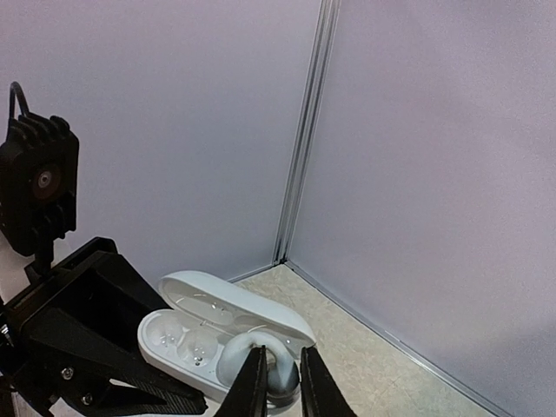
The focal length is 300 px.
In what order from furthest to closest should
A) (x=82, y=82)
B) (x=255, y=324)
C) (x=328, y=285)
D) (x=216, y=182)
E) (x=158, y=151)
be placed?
(x=328, y=285) → (x=216, y=182) → (x=158, y=151) → (x=82, y=82) → (x=255, y=324)

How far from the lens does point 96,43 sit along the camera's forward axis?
340mm

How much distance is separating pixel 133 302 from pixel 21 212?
65 millimetres

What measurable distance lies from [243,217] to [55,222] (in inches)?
23.91

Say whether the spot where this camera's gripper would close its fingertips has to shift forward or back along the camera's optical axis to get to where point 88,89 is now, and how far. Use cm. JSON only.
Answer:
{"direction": "forward", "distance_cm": 27.1}

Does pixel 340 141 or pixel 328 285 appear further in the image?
pixel 328 285

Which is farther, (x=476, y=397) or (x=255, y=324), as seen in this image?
(x=476, y=397)

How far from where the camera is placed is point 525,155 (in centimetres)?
36.8

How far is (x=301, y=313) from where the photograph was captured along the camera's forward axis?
639 millimetres

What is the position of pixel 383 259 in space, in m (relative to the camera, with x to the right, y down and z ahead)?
(0.229, 0.114, 0.619)

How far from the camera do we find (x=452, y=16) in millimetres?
404

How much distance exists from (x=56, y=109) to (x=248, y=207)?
471 millimetres

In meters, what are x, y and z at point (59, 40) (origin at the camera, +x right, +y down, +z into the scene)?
(-0.318, -0.241, 0.298)

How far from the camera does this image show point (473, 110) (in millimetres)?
425

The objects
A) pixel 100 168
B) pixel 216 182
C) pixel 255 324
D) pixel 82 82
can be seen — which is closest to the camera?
pixel 255 324

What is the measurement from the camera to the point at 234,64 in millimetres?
519

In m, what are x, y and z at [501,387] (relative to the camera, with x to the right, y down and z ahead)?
(0.465, 0.377, 0.416)

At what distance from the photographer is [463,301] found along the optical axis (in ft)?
1.589

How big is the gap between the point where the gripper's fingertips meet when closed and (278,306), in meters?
0.020

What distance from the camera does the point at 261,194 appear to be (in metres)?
0.715

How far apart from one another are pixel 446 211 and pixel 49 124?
22.64 inches

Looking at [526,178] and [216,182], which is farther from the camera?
[216,182]

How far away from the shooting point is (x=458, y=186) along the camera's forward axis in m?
0.471

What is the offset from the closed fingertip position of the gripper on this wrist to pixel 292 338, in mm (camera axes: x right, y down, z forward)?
(3, -6, 6)

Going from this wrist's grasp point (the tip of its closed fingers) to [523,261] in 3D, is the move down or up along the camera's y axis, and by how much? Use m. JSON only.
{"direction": "down", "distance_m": 0.041}

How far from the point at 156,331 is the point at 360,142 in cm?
59.3

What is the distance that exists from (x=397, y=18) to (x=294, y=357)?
0.630 m
